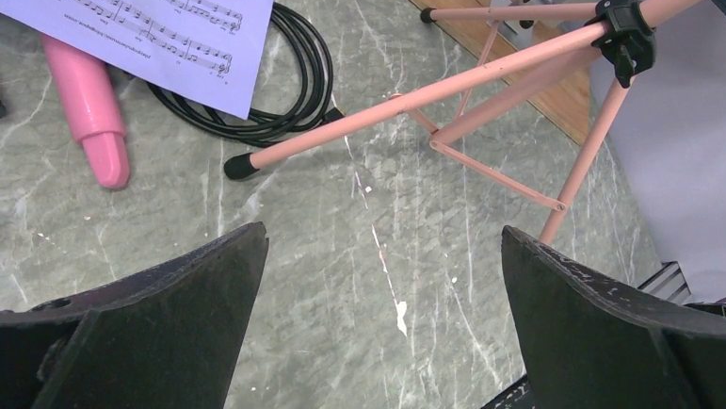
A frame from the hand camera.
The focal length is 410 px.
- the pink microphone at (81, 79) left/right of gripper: Left.
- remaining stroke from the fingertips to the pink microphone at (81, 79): 0.151 m.
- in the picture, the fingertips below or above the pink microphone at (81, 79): Below.
